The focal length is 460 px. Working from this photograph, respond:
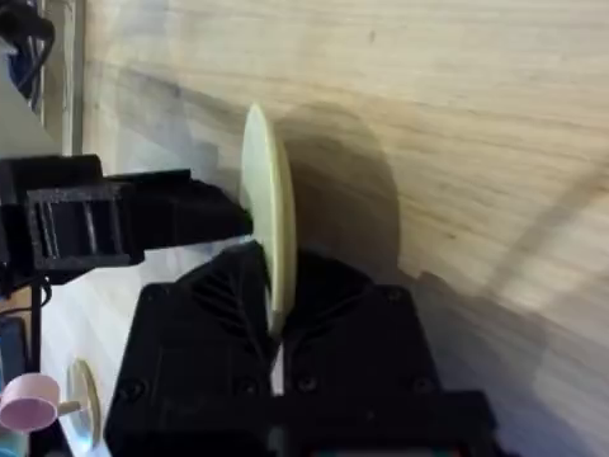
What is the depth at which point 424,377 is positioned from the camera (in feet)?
0.397

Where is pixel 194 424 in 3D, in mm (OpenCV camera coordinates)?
(-24, 43, 101)

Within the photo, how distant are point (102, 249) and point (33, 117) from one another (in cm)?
11.6

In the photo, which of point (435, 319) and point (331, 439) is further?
point (435, 319)

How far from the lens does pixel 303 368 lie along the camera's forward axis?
12.2 centimetres

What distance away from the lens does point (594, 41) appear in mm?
129

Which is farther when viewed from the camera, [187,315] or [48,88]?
[48,88]

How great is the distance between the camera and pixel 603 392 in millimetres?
134

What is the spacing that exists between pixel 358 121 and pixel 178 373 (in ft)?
0.401

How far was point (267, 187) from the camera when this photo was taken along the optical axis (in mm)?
168

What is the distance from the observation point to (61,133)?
1.541ft

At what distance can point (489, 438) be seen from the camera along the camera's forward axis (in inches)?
4.04

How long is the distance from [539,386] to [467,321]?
0.028m

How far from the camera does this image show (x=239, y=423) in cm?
10.1

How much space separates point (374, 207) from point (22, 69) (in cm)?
42.5

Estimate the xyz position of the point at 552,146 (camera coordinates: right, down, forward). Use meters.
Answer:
(0.071, -0.024, 0.139)

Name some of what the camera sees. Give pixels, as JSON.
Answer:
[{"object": "plate", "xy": [268, 241]}]

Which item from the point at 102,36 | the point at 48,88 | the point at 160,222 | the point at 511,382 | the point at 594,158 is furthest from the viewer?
the point at 48,88
